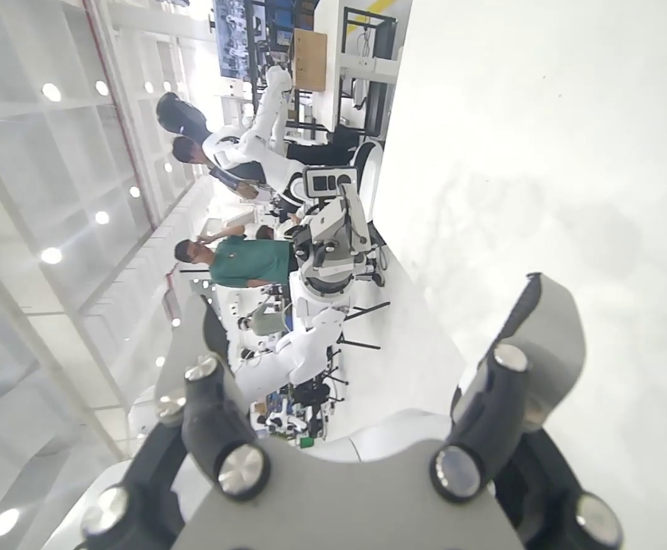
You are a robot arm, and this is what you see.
Measure the spot at pixel (71, 114) to the spot at pixel (89, 114), straight line. (in feet)
Answer: 0.9 feet.
What distance separates the spot at pixel (612, 105) from the camera, in feet?
Answer: 0.6 feet.
Can you tell how far the spot at pixel (71, 114) is from the camera, in feet?
Answer: 13.2 feet.
So how far away from us is the spot at pixel (131, 180) in this picture, in feet?
Answer: 16.4 feet.
What's the distance from my viewpoint to the spot at pixel (159, 243), in feet?
Answer: 17.1 feet.
Does the spot at pixel (427, 7) or the spot at pixel (89, 114) sit farther from the camera?
Answer: The spot at pixel (89, 114).
Is the spot at pixel (564, 3) less than 0.3 feet from the camera? Return a boolean.
Answer: False
If I drew a straight line from the spot at pixel (159, 243) to the spot at pixel (131, 180), how long would it be, in feet?
Answer: 3.5 feet.
